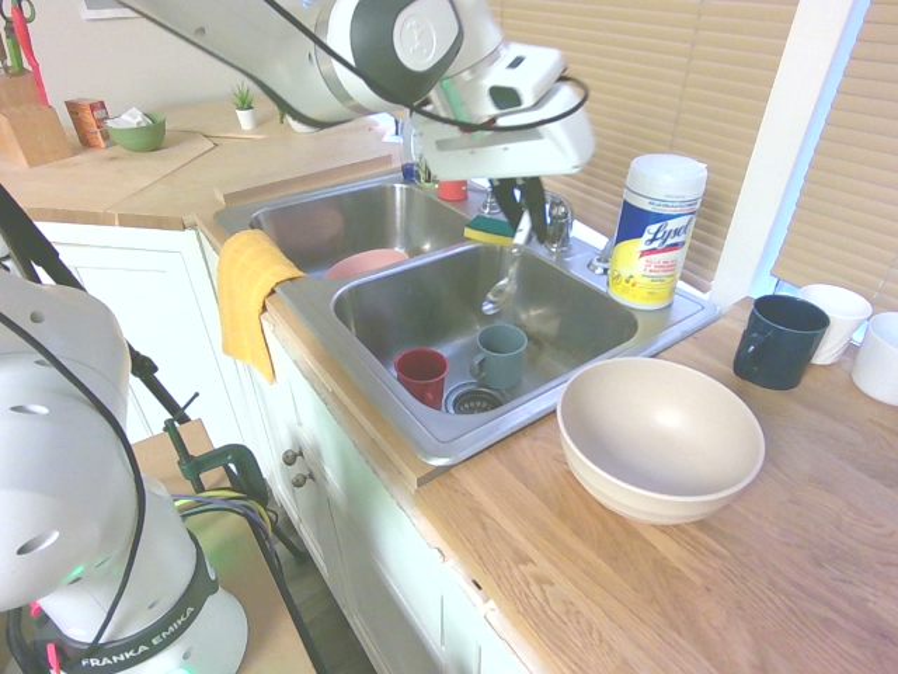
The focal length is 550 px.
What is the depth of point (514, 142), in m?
0.54
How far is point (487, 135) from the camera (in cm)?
55.3
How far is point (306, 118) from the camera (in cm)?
49.7
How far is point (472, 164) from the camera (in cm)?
59.5
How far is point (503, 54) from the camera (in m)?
0.49
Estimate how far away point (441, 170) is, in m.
0.63
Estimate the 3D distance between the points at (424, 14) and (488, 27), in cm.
9.3
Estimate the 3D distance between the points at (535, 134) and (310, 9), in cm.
21.7
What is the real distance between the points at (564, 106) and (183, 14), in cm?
30.4
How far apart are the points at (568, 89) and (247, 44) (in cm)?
27.0
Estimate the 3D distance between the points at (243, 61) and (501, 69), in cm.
21.5
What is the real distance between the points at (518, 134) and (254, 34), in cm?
24.2
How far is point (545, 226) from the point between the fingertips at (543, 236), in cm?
2.2
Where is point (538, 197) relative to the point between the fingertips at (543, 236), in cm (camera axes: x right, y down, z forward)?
-1.4, -3.3, -4.9
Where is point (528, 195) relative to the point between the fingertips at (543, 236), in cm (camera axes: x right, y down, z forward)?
-2.6, -3.4, -5.4
